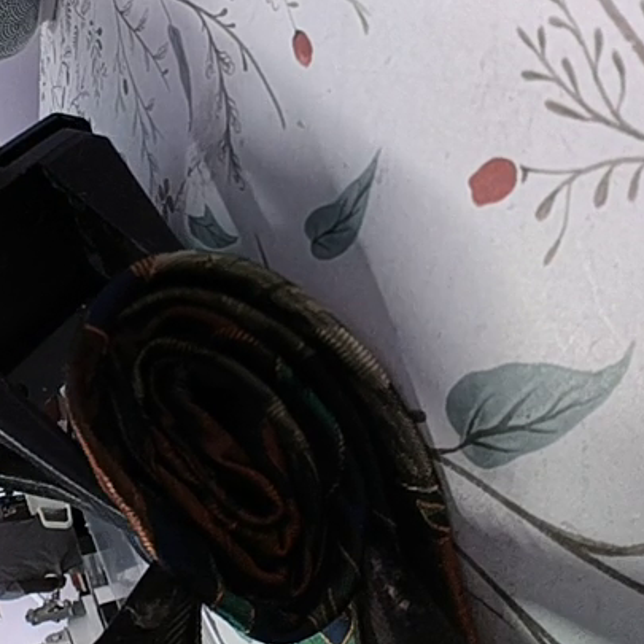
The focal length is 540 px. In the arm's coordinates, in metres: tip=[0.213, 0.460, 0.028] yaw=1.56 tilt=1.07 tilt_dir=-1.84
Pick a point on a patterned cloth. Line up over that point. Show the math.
Patterned cloth: pixel (255, 444)
Spot straight below the gripper: (356, 518)
Offset right in the image ≈ -0.003 m
Offset up in the image ≈ 0.023 m
Image right, in the arm's axes = (cos(yaw), sin(yaw)) = (cos(1.56), sin(1.56)) = (0.011, 1.000)
Image up, in the arm's axes = (-sin(yaw), cos(yaw)) = (-1.000, 0.011)
Move = offset right × image right + offset up × image up = -0.003 × (0.011, 1.000) + 0.023 × (-1.000, 0.011) = (-0.023, -0.003) m
New position = tip + move = (0.213, 0.460) + (-0.023, -0.003) = (0.190, 0.457) m
Length of the move = √((-0.023)² + (-0.003)²) = 0.023 m
Lined up before the move (within 0.02 m)? 0.023 ≥ 0.02, so no
